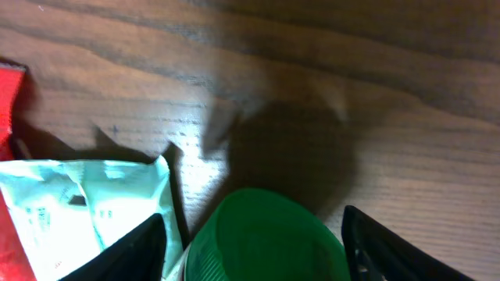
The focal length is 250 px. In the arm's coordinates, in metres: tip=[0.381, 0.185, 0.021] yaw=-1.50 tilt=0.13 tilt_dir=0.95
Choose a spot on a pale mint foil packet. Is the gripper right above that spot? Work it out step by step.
Pale mint foil packet: pixel (70, 226)
Spot straight below the gripper: (254, 189)
Gap right in the image ≈ -0.080 m
Gap up in the image ≈ -0.009 m
Image right, in the arm's axes = (cos(yaw), sin(yaw)) = (cos(-1.50), sin(-1.50)) = (0.071, -0.997)
Image up, in the arm's axes = (-sin(yaw), cos(yaw)) = (0.997, 0.071)
Move = gap right * image right + gap up * image up = -0.080 * (0.071, -0.997) + (-0.009) * (0.997, 0.071) = (-0.015, 0.079) m
New position = tip + move = (0.381, 0.185) + (-0.015, 0.079) = (0.366, 0.264) m
Length of the move = sqrt((-0.015)^2 + 0.079^2) = 0.080 m
Lined up (within 0.02 m)? 0.080 >= 0.02, so no
